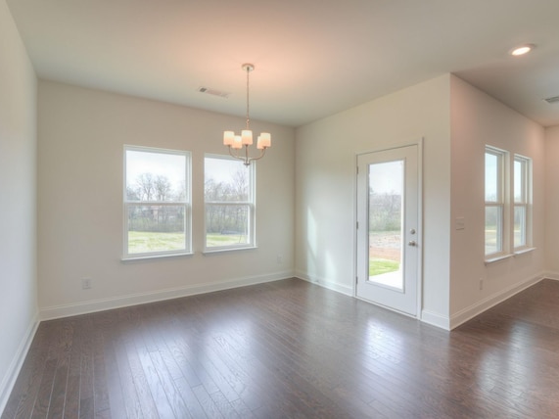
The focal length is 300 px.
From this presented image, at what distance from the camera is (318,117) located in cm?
500

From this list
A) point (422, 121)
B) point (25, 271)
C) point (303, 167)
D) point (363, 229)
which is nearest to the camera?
point (25, 271)

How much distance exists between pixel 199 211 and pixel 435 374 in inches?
142

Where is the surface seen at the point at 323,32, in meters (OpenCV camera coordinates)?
(0.38, -1.50, 2.51)

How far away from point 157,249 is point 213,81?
246cm

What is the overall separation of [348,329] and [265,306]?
119 centimetres

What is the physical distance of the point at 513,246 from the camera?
4.44 metres

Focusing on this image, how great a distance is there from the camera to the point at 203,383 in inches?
90.6

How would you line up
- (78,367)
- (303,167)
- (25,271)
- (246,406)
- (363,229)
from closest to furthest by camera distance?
(246,406) → (78,367) → (25,271) → (363,229) → (303,167)

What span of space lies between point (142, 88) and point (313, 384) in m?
3.83

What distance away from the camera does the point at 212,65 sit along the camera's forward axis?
10.3 feet

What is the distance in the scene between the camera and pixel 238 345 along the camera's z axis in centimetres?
293

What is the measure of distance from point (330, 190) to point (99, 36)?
3.54 metres

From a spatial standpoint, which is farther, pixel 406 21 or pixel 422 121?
pixel 422 121

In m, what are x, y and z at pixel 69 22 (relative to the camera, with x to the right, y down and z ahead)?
(-1.71, -1.53, 2.43)

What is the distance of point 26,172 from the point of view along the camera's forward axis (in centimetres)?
299

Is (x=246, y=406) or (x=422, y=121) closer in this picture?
(x=246, y=406)

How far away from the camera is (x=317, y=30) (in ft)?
8.14

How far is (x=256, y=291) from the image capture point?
4733 millimetres

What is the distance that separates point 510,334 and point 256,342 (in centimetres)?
271

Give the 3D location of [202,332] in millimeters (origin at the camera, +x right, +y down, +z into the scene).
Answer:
(-837, 1335, 3222)

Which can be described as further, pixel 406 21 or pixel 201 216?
pixel 201 216

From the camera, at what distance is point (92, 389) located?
2.24m
